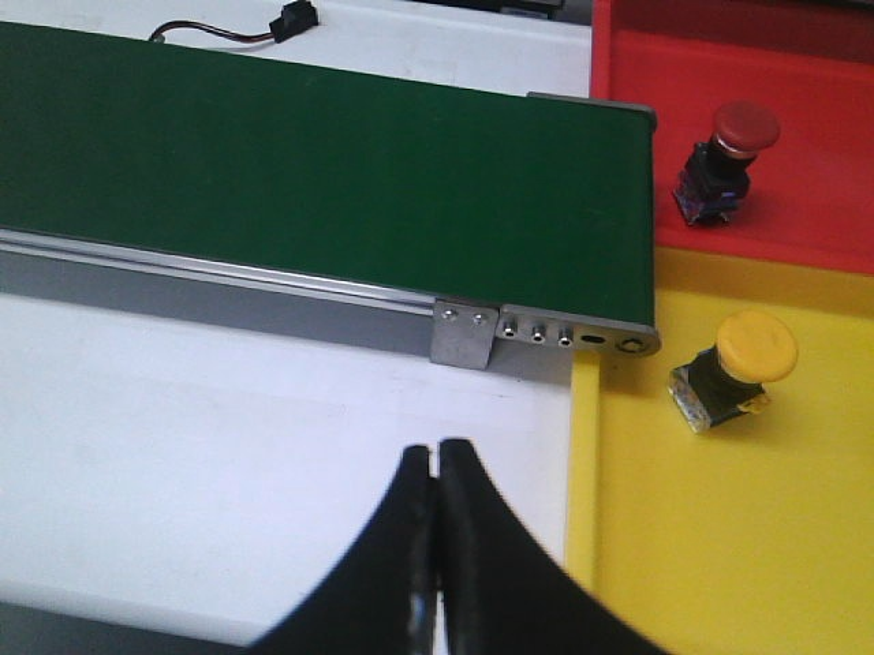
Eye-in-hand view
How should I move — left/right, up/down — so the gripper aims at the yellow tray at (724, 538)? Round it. The end effector points straight at the yellow tray at (724, 538) after shifting 0.15 m right and 0.16 m down.
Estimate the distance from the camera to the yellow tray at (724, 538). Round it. The depth at the yellow tray at (724, 538) is 0.35 m.
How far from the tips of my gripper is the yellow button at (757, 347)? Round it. Distance from the claw tips to the yellow button at (757, 347) is estimated at 0.26 m.
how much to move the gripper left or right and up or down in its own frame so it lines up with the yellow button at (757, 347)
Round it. The alignment correction needed for the yellow button at (757, 347) in the end effector's frame is 0.15 m right and 0.06 m down.
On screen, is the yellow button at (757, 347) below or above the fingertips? The yellow button at (757, 347) appears above the fingertips in the photo.
